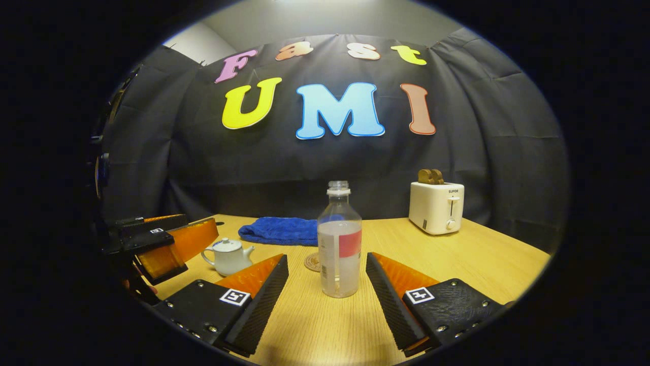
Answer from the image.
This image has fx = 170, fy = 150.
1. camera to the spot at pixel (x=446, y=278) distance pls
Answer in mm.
184 mm.
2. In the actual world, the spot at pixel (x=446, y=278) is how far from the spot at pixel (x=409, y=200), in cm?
42.6 cm.
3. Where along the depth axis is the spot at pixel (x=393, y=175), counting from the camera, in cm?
57.0 cm.
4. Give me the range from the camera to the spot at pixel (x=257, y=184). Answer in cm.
62.1 cm.
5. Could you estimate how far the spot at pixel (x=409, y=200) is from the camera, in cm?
57.6 cm.
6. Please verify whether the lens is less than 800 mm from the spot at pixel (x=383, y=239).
Yes.
